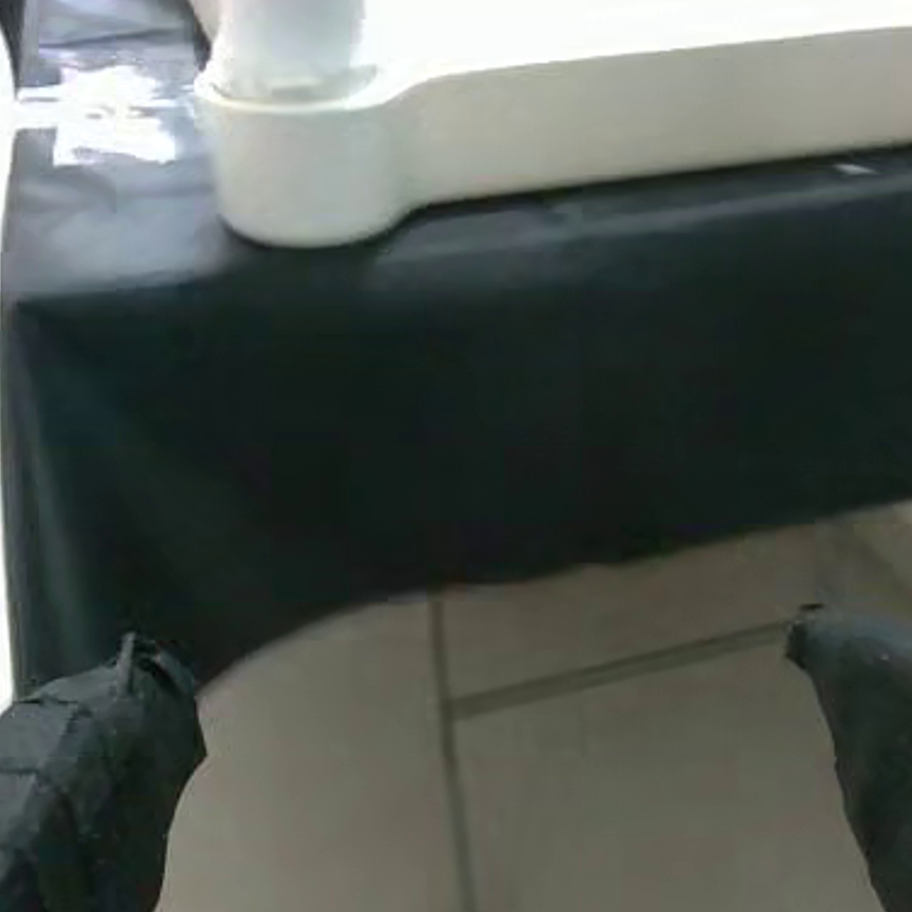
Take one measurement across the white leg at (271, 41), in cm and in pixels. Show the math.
Actual size ≈ 3.6 cm
Edges: (217, 41), (360, 41)
Size in the image = 360 - 217 = 143 px
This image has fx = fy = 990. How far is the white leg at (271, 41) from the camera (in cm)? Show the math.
Distance from the camera = focal length × actual size / size in the image = 990 × 3.6 / 143 = 24.9 cm
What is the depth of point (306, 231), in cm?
27.1
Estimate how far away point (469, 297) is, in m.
0.288
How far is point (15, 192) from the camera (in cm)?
31.0
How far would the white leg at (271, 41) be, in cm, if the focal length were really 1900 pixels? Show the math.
Distance from the camera = focal length × actual size / size in the image = 1900 × 3.6 / 143 = 47.8 cm
